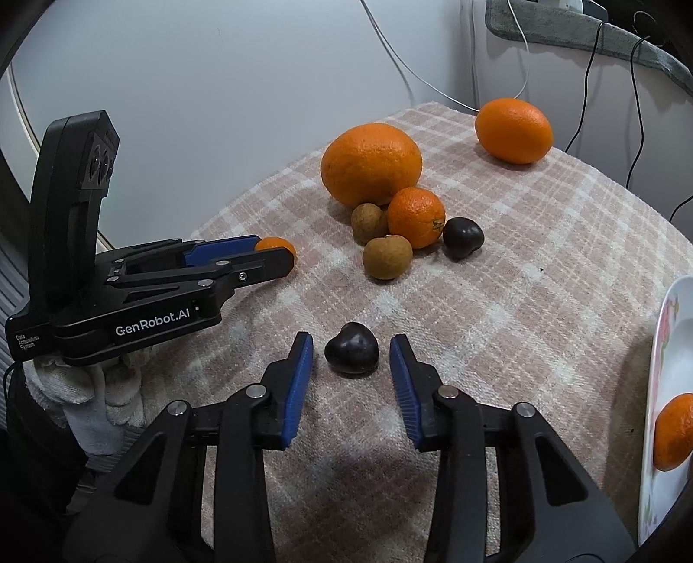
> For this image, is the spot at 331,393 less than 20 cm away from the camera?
Yep.
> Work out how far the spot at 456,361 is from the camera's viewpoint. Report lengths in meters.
0.115
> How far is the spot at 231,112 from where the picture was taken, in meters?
0.213
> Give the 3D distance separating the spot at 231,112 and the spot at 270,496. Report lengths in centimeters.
30.5
